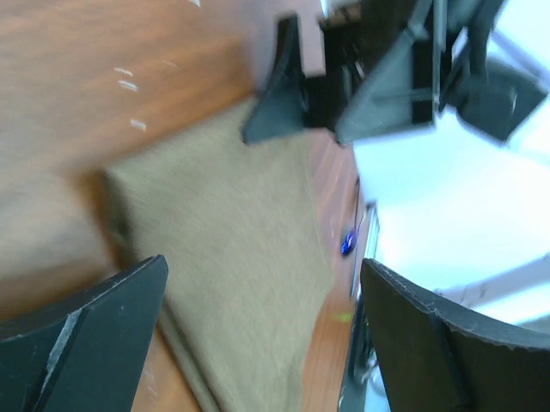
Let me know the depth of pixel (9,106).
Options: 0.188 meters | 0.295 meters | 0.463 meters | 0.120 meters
0.120 meters
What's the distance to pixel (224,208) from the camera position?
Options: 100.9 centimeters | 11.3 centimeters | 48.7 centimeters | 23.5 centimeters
23.5 centimeters
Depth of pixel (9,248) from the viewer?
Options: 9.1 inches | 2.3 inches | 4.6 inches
4.6 inches
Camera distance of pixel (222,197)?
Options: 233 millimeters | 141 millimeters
233 millimeters
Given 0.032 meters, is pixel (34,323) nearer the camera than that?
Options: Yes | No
No
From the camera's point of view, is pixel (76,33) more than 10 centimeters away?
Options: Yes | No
Yes
